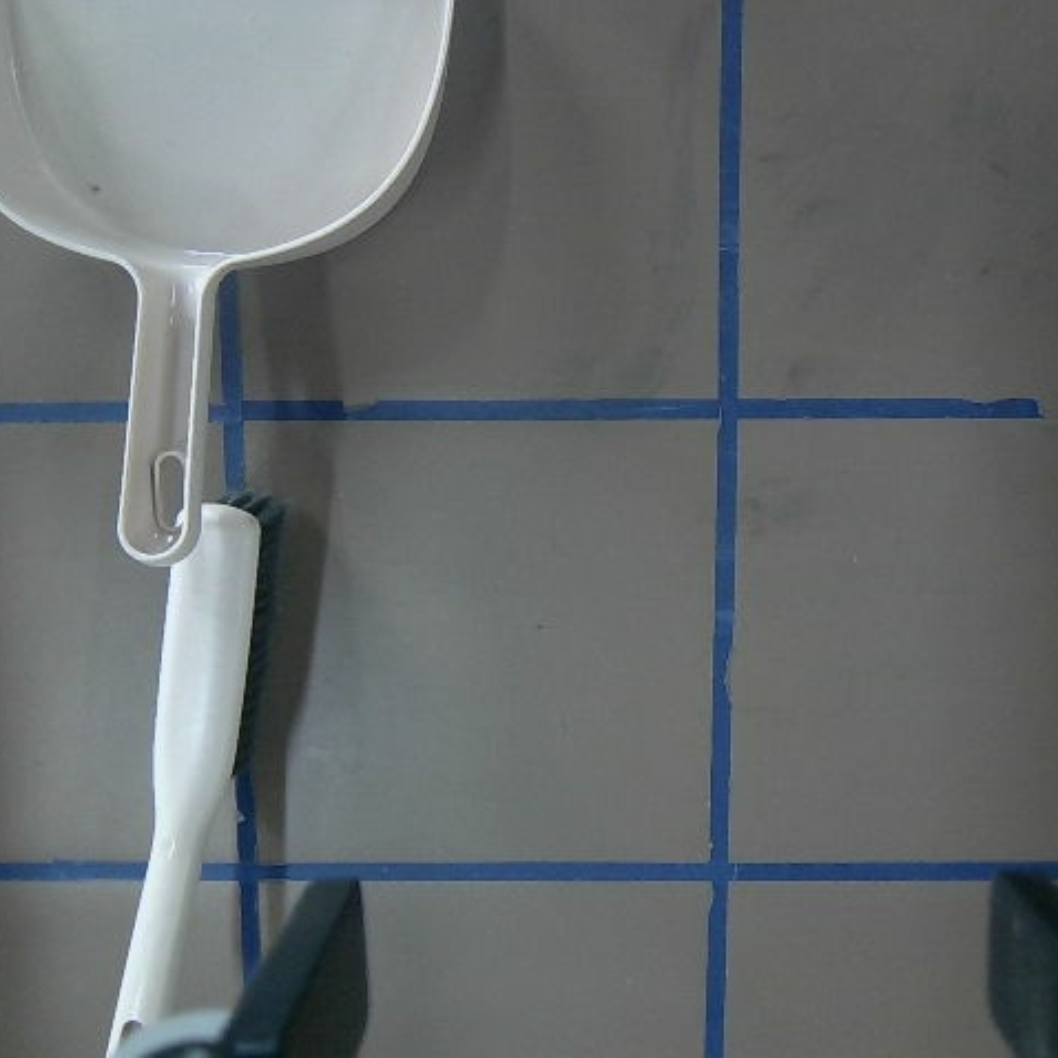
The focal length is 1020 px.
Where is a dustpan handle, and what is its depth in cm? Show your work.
Position in the image: (164, 437)
Edge pixels: (156, 565), (175, 273)
Apparent span = sqrt((175 - 156)**2 + (565 - 273)**2) = 293 px
Actual span ~ 12.4 cm
Depth = focal length * actual span / apparent span = 1020 * 12.4 / 293 = 43.2 cm
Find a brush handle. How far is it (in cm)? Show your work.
Position in the image: (215, 583)
Edge pixels: (153, 777), (229, 787)
Apparent span = sqrt((229 - 153)**2 + (787 - 777)**2) = 77 px
Actual span ~ 3.6 cm
Depth = focal length * actual span / apparent span = 1020 * 3.6 / 77 = 47.7 cm
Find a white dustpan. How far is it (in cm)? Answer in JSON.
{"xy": [184, 140], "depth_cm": 48.8}
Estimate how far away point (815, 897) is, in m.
0.53
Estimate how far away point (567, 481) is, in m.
0.51
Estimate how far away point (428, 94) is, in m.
0.45
